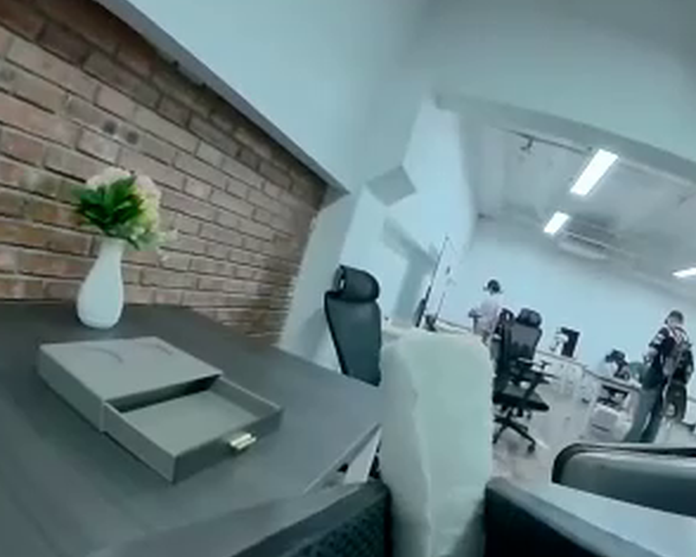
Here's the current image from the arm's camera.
the box at (x=155, y=397) distance from lens = 0.50 meters
the spot at pixel (x=621, y=337) camera depth = 4.03 meters
distance from the spot at pixel (x=249, y=41) to the box at (x=155, y=397) = 0.95 meters
more distant of the spot at pixel (x=517, y=162) / the spot at pixel (x=398, y=235) = the spot at pixel (x=517, y=162)
the spot at pixel (x=254, y=351) range from camera = 0.97 meters
